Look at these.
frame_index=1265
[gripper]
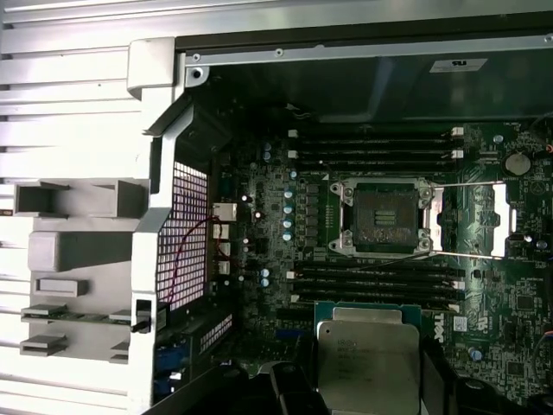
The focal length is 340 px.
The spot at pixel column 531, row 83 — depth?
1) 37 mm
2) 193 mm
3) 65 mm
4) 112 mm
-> 2
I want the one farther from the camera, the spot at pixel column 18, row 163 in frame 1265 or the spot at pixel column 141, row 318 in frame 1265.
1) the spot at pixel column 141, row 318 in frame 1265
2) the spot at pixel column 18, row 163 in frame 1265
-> 2
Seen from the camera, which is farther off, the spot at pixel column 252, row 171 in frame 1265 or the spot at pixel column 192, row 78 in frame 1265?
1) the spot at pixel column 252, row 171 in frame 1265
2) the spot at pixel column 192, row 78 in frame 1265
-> 1
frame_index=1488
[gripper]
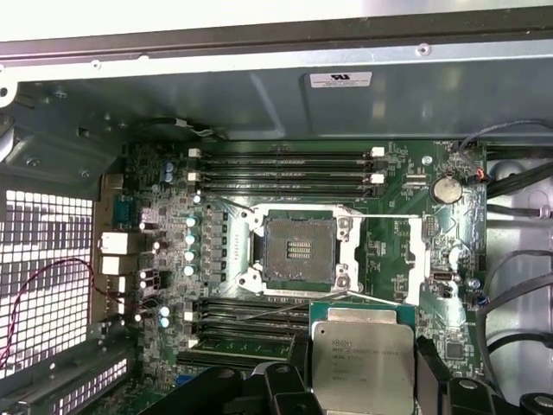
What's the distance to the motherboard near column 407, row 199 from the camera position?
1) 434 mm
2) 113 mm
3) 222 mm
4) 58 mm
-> 3
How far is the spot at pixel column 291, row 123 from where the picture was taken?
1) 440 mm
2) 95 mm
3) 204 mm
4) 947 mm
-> 3
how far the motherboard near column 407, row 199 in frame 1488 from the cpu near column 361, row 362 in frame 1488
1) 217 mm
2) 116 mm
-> 2
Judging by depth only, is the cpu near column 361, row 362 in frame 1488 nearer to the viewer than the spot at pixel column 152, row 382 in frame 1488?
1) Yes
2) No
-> 1
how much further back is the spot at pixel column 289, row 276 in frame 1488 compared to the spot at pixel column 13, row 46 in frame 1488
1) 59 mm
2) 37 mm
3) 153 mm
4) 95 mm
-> 4
